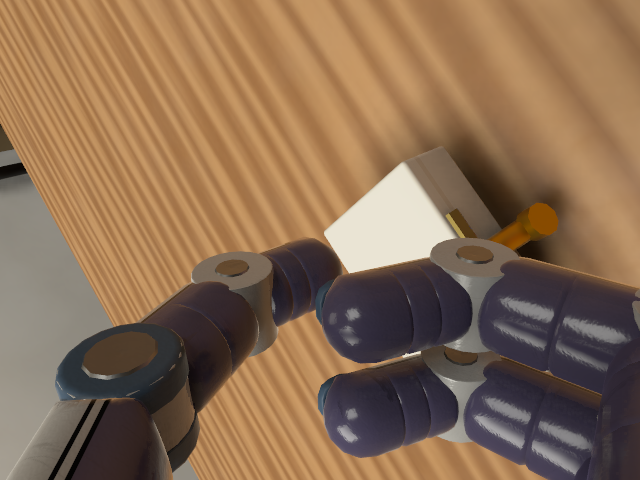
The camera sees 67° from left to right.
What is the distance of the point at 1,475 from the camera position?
94.4 centimetres

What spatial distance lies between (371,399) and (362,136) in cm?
19.8

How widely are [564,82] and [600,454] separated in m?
0.172

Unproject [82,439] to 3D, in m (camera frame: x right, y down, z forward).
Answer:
(-0.032, 0.026, 0.064)

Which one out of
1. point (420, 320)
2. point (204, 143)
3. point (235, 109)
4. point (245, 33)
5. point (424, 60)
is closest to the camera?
point (420, 320)

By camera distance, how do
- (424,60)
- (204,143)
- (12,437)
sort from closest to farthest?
(424,60), (204,143), (12,437)

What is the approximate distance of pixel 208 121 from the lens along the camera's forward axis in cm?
36.4

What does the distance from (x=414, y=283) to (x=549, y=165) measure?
5.94 inches

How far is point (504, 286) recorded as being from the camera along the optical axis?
8.2 centimetres

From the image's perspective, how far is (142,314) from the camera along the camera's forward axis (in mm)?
600

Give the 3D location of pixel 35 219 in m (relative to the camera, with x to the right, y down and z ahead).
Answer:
(-0.700, -0.050, 1.190)

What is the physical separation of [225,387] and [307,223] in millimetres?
260

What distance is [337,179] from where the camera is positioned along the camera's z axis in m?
0.292

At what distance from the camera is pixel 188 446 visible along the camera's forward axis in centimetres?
8.5

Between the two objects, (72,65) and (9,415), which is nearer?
(72,65)

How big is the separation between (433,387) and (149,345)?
53 mm

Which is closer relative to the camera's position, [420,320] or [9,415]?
[420,320]

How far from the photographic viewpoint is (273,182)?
33.5 cm

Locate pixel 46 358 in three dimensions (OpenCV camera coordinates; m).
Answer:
(-0.605, 0.262, 1.070)

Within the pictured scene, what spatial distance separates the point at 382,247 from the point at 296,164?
11.6 cm

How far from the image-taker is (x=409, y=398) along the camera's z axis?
92 mm

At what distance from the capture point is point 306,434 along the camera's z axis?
421mm
